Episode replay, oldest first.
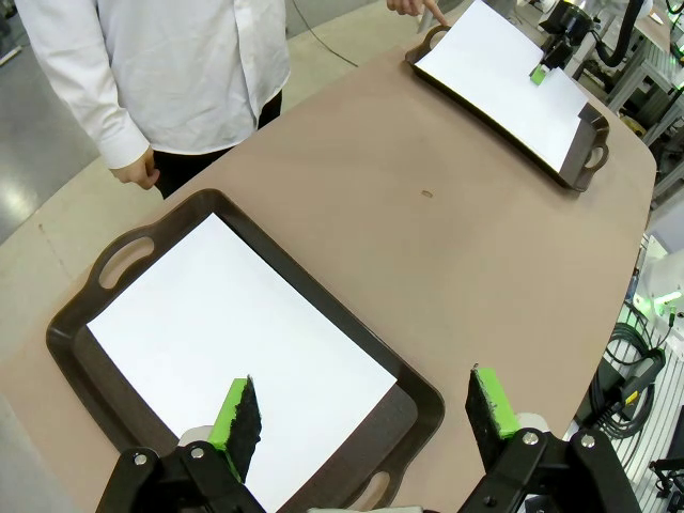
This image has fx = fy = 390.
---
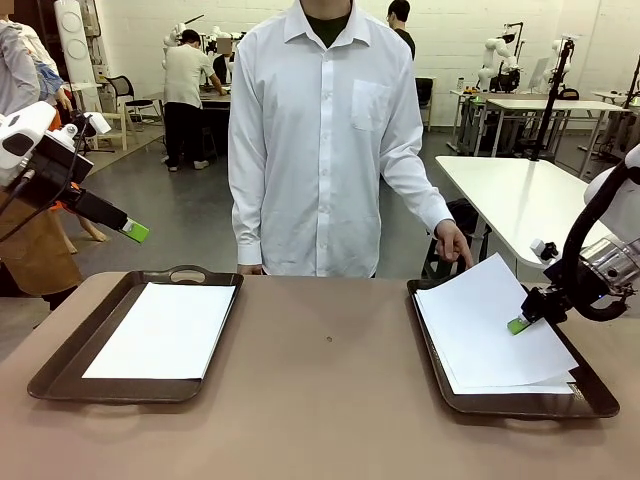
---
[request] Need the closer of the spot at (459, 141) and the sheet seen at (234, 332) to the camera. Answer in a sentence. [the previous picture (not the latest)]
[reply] In the depth comparison of the spot at (459, 141) and the sheet seen at (234, 332), the closer one is the sheet seen at (234, 332).
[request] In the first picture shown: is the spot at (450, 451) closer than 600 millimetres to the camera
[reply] yep
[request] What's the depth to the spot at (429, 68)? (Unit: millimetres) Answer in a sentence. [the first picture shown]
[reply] The z-distance from the camera to the spot at (429, 68) is 626 millimetres.
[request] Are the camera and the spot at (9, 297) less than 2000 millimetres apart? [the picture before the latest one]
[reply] yep
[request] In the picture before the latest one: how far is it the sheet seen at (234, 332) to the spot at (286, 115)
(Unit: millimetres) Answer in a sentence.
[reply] The direct distance between the sheet seen at (234, 332) and the spot at (286, 115) works out to 326 millimetres.
